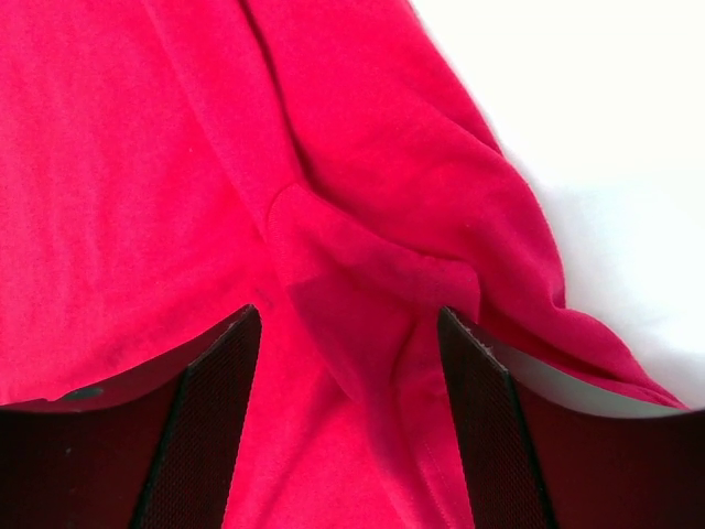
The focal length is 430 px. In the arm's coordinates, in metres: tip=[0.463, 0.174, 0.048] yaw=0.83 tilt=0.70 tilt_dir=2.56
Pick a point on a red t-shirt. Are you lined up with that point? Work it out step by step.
Red t-shirt: at (364, 276)
Going straight down, the gripper lands at: (352, 304)
Gap right in the picture ≈ 0.004 m
Gap up in the picture ≈ 0.012 m
Picture right, in the arm's axes = (cos(yaw), sin(yaw)) = (cos(0.83), sin(0.83)) = (0.675, 0.738)
Picture up, in the arm's axes = (-sin(yaw), cos(yaw)) = (-0.738, 0.675)
Move = gap right * picture right + gap up * picture up = 0.004 * (0.675, 0.738) + 0.012 * (-0.738, 0.675) = (-0.006, 0.011) m
Goal = tip + move = (0.463, 0.174) + (-0.006, 0.011) = (0.457, 0.185) m
Distance to move = sqrt((-0.006)^2 + 0.011^2) = 0.013 m
Lined up (within 0.02 m)? 0.013 < 0.02, so yes
